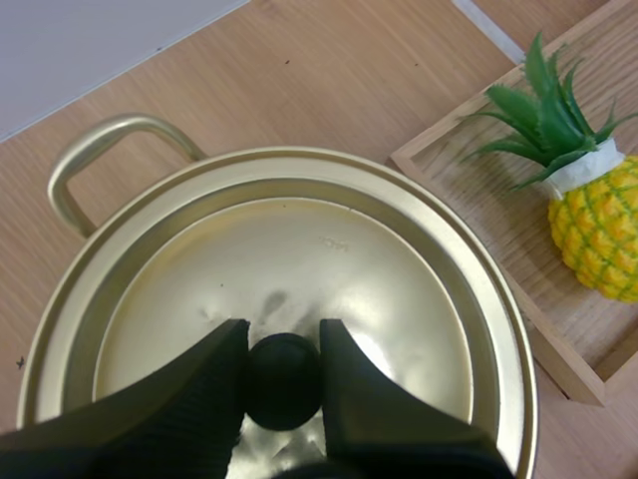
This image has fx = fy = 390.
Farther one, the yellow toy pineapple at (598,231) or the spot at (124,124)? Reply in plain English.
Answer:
Of the yellow toy pineapple at (598,231) and the spot at (124,124), the one sitting further away is the yellow toy pineapple at (598,231).
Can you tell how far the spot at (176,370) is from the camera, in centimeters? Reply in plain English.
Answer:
The scene depth at the spot at (176,370) is 8.5 centimetres.
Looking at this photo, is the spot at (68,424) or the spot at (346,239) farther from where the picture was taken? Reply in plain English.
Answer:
Ranking the spot at (68,424) and the spot at (346,239) by depth, the farther comes out as the spot at (346,239).
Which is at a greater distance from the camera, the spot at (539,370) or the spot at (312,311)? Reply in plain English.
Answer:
Of the spot at (539,370) and the spot at (312,311), the one with the larger depth is the spot at (539,370).
